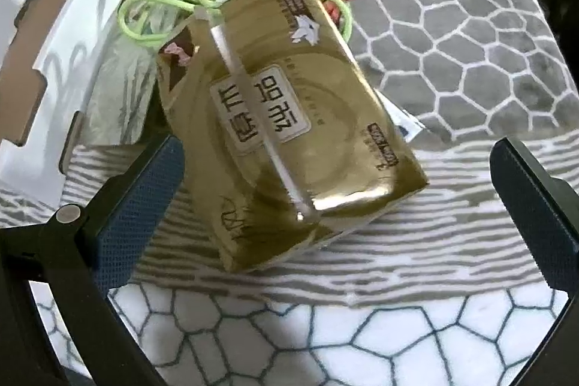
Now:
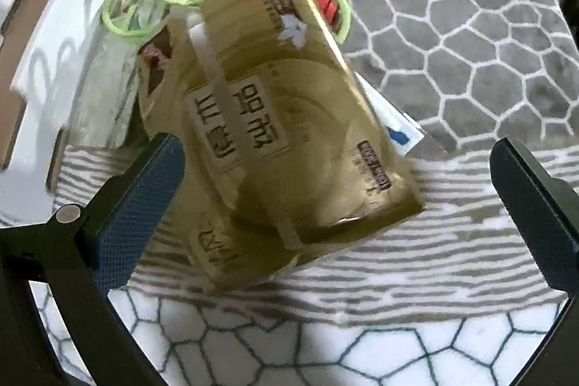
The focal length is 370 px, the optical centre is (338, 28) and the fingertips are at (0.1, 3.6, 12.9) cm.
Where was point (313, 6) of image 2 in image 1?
[323, 8]
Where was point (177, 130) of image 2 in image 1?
[199, 119]
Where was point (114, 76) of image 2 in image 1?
[127, 78]
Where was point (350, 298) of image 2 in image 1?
[359, 279]
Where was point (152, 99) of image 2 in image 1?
[174, 93]
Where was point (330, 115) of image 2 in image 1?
[342, 102]
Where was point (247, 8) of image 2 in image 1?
[264, 10]
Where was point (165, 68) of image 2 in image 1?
[187, 65]
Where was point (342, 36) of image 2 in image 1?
[346, 39]
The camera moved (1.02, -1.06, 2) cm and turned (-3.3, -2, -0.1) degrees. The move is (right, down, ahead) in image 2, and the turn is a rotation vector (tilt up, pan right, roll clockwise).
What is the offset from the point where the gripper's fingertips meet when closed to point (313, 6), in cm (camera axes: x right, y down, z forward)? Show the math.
In image 1: (323, 8)
Lens distortion: small
With the camera's turn undone = (323, 8) rotated by (3.3, 2, 0.1) degrees = (336, -13)
Disparity in x = 336 − 313 = 23 px
Pixels from centre = 336 − 338 = -2 px
Depth = (focal length × move right − pixels from centre × move ahead) / disparity = (370 × 1.02 − (-2) × 2) / 23 = (377.4 − (-4)) / 23 = 381.4 / 23 = 16.6 cm
Right of the camera = (x − centre x) × depth / focal length = (313 − 338) × 16.6 / 370 = -1.1 cm
Down from the camera = (y − centre y) × depth / focal length = (6 − 28) × 16.6 / 370 = -1.0 cm
Offset = (right, down, depth) − fingertips = (-1.1, -1.0, 16.6) − (0.1, 3.6, 12.9) = (-1.2, -4.6, 3.7) cm
Would closing now pinch that exact spot? no
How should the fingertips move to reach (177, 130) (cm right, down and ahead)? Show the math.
In image 1: (199, 119)
Lens distortion: too large to triangulate
Depth by eye ≈ 13.8 cm
Right of the camera ≈ -6.6 cm
Down from the camera ≈ 4.2 cm
Offset = (right, down, depth) − fingertips = (-6.6, 4.2, 13.8) − (0.1, 3.6, 12.9) = (-6.7, 0.6, 0.9) cm
Would closing now pinch that exact spot? no
